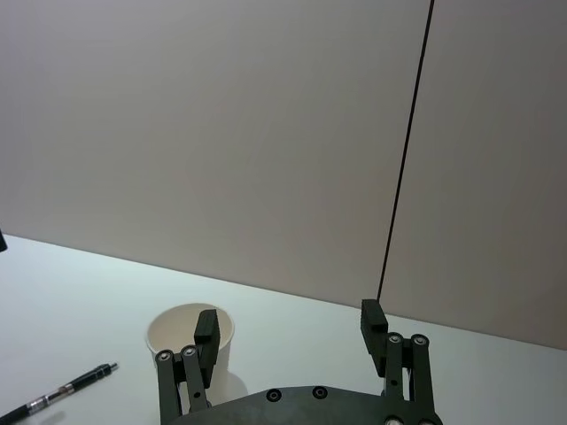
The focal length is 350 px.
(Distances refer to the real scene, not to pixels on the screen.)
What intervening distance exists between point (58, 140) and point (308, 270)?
50.8 centimetres

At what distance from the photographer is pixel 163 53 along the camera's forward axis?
51.5 centimetres

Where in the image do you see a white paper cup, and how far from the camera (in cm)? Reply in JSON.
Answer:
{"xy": [173, 333], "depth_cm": 37.8}

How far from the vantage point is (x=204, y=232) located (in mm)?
614

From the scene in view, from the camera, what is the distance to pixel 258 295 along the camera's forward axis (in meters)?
0.599

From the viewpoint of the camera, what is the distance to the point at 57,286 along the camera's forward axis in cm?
59.7

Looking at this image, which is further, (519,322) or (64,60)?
(64,60)

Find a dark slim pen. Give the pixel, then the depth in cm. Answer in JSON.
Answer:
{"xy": [53, 396], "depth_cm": 39.0}

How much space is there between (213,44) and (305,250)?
0.338 meters

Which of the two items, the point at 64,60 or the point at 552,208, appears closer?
the point at 552,208

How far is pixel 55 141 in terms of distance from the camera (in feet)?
2.073

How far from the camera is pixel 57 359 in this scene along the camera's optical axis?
18.02 inches

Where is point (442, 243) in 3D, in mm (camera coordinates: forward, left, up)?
(501, -233, -45)

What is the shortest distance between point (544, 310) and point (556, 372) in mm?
81

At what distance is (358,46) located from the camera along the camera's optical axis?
44.0cm

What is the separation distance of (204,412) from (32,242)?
81.1 centimetres

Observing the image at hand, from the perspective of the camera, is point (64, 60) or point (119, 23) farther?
point (64, 60)

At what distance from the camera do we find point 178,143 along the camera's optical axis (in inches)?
22.19

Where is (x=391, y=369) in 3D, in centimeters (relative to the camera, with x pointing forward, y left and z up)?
(12.8, -4.1, -5.8)
